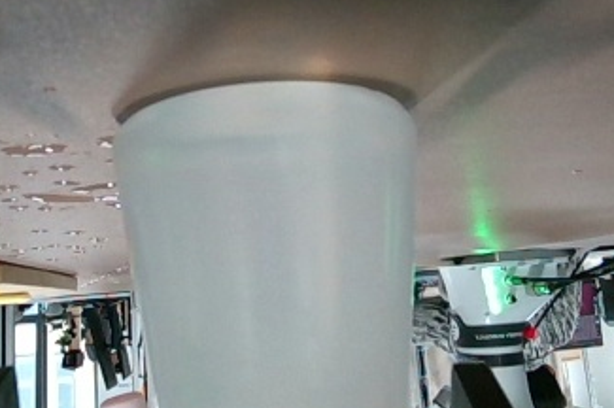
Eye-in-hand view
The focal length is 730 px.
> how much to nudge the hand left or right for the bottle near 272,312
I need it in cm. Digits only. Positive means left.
-0.8
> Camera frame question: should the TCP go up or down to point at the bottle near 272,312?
up
